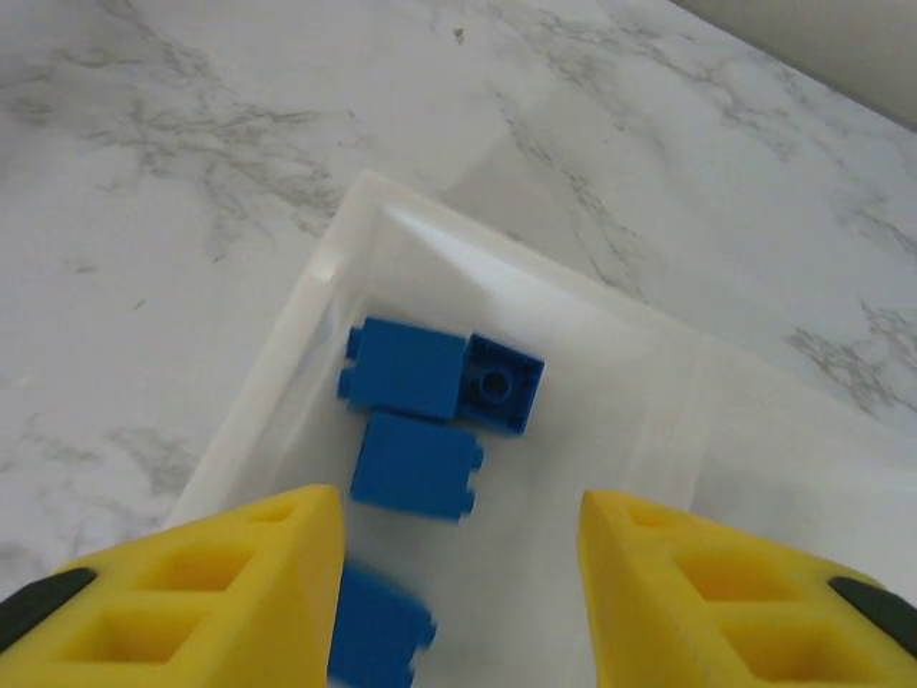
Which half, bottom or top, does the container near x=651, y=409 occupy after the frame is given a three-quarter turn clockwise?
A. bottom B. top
B
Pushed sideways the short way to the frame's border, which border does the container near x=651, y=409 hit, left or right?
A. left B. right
B
